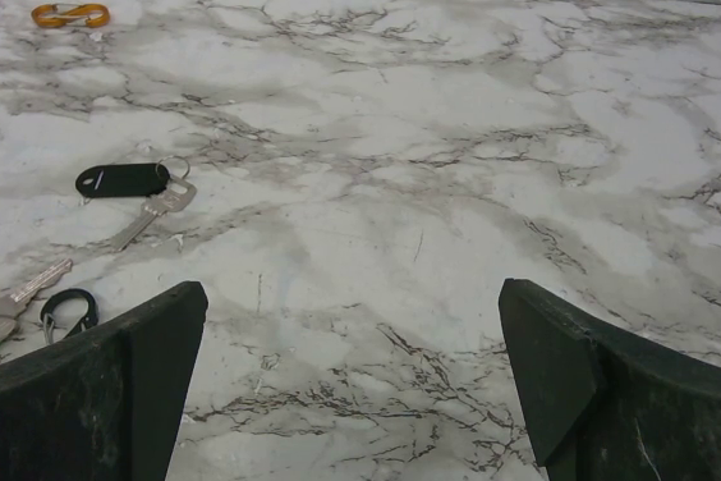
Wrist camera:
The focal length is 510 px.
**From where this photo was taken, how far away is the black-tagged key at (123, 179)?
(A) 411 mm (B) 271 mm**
(B) 271 mm

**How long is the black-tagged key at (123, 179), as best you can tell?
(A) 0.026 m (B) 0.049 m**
(B) 0.049 m

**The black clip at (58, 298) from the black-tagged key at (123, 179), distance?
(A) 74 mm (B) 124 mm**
(A) 74 mm

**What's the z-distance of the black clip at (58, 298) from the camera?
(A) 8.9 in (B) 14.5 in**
(A) 8.9 in

